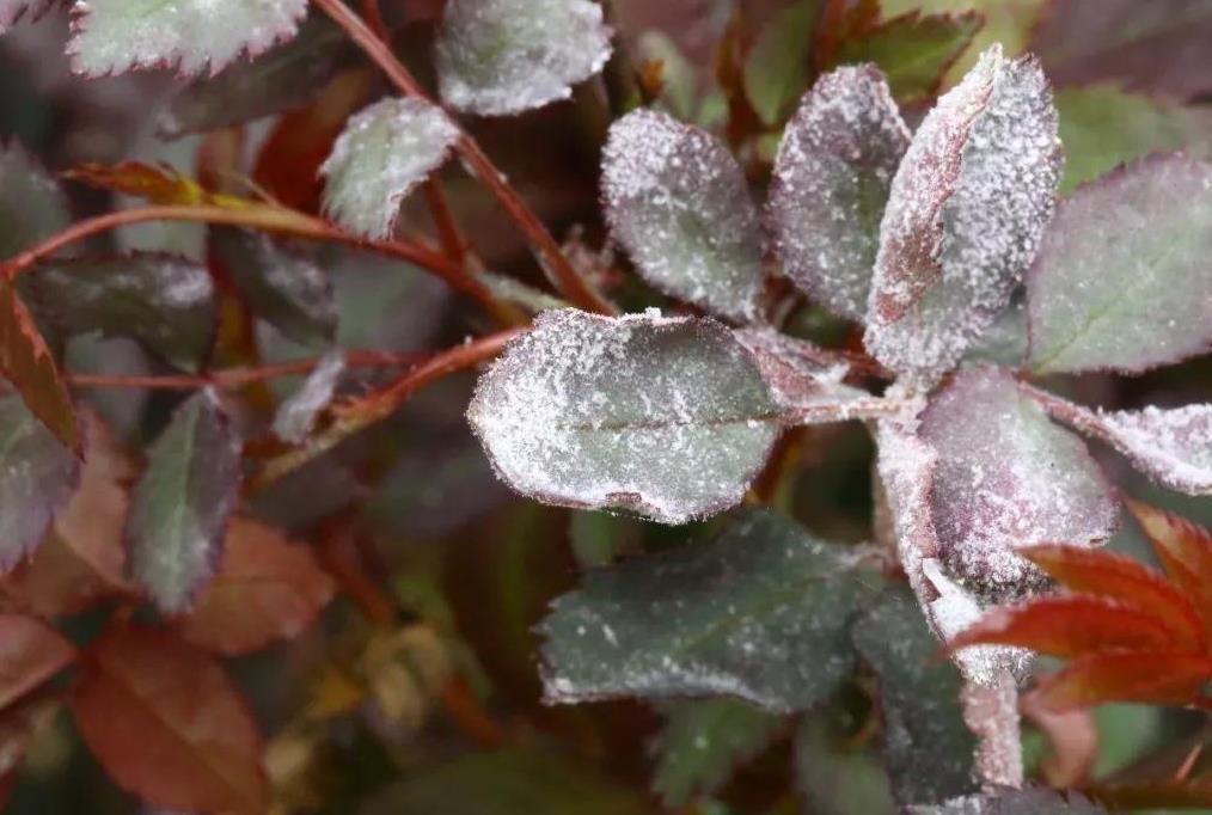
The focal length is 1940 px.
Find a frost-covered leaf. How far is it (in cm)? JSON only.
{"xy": [712, 620], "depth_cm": 20.6}
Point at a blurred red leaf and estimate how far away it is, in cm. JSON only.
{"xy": [257, 593], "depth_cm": 24.1}
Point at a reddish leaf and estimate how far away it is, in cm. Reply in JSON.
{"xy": [1066, 627], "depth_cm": 15.9}
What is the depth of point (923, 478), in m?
0.176
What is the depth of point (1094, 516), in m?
0.178
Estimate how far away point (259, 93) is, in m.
0.217
